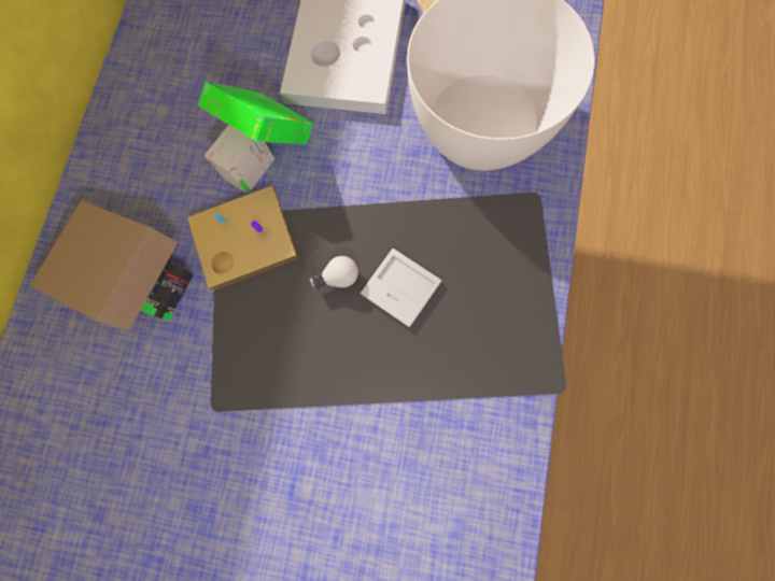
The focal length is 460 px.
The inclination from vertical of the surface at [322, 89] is 90°.
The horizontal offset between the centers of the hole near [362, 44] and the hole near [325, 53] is 2.1 inches.
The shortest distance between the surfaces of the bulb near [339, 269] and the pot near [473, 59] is 6.9 inches.
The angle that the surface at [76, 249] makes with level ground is 15°.
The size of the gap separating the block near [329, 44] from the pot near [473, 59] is 1.9 inches.
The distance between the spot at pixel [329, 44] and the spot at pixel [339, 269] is 13.3 inches.
